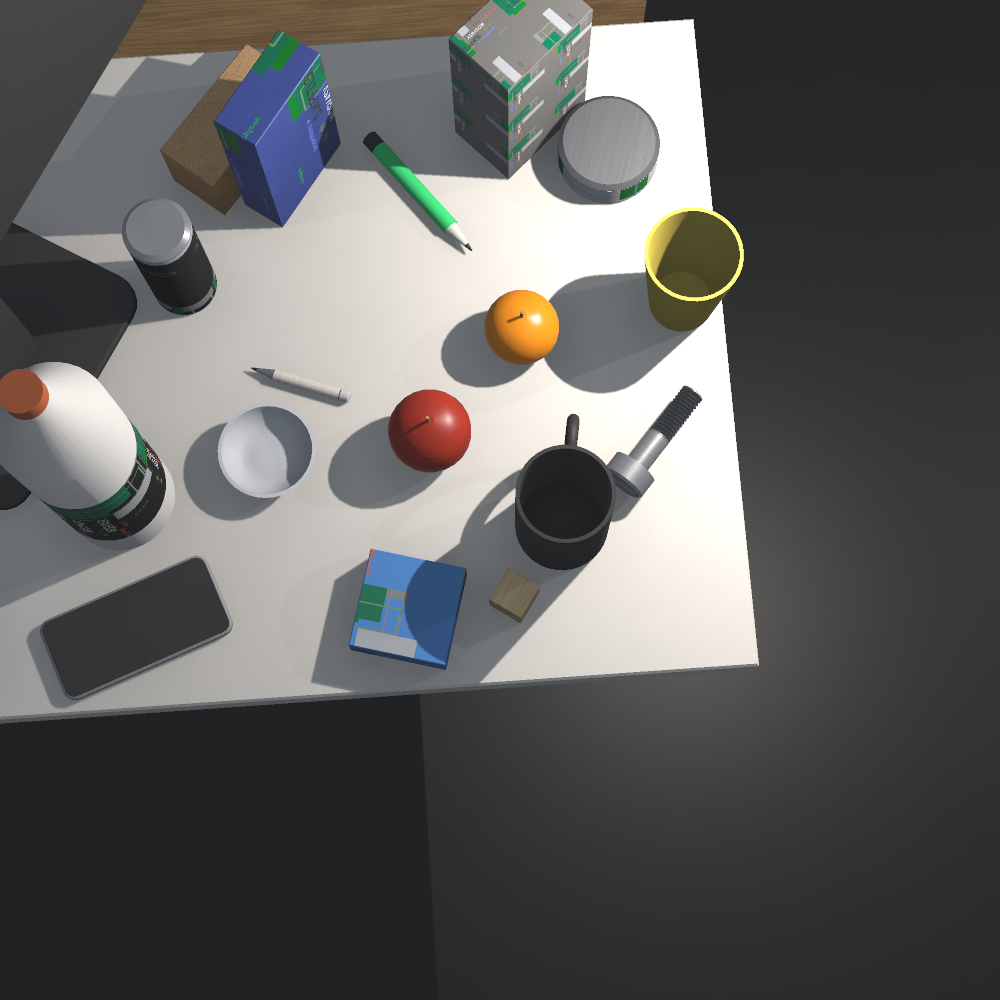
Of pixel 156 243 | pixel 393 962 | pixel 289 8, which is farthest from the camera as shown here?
pixel 393 962

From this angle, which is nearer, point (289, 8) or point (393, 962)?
point (289, 8)

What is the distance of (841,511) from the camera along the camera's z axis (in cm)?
235.5

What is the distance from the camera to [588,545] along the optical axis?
4.540 ft

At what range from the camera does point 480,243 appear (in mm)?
1521

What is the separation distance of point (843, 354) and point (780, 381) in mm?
93

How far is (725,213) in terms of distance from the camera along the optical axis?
2447 millimetres

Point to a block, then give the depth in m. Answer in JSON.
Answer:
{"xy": [514, 595], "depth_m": 1.426}

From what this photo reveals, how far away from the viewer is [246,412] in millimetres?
1468

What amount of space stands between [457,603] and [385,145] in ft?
1.311

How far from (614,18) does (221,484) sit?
2.838 feet

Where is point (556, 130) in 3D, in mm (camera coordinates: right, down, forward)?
(48, -314, 1538)

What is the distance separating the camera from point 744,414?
238.5cm

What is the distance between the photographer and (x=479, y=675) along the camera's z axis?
1441 mm

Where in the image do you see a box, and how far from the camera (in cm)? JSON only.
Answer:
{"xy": [408, 609], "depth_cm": 142.4}

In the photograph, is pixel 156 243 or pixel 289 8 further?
pixel 289 8

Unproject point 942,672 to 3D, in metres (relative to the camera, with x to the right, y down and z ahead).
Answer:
(0.564, 0.220, 2.308)

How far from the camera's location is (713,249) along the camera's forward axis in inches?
57.21

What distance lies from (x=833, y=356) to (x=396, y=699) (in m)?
0.733
